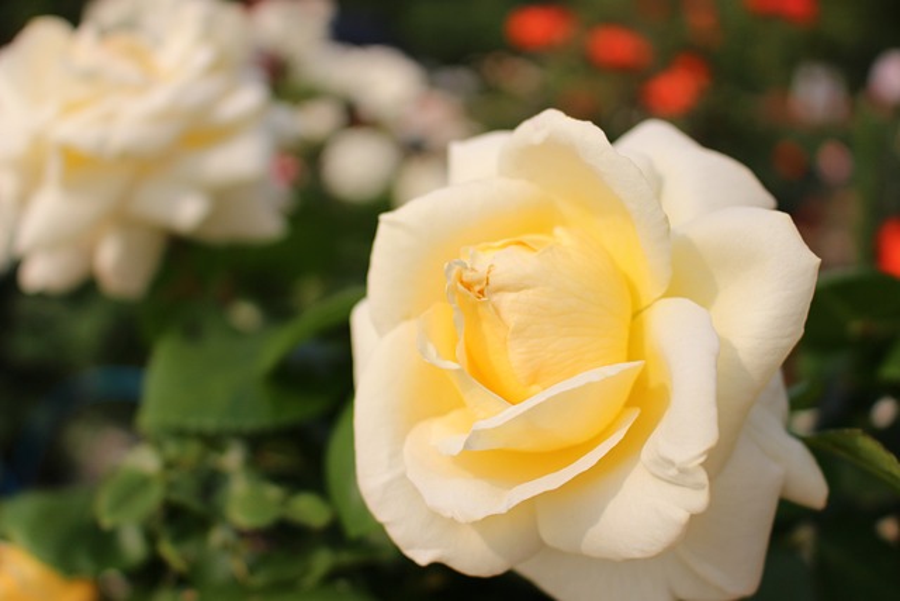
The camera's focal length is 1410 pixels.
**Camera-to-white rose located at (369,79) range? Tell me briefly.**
875 mm, roughly.

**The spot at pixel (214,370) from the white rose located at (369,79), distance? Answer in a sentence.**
The distance is about 432 mm.

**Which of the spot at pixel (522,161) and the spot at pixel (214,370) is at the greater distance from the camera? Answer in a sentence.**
My answer is the spot at pixel (214,370).

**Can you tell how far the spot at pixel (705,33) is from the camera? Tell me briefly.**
Roughly 1151 mm.

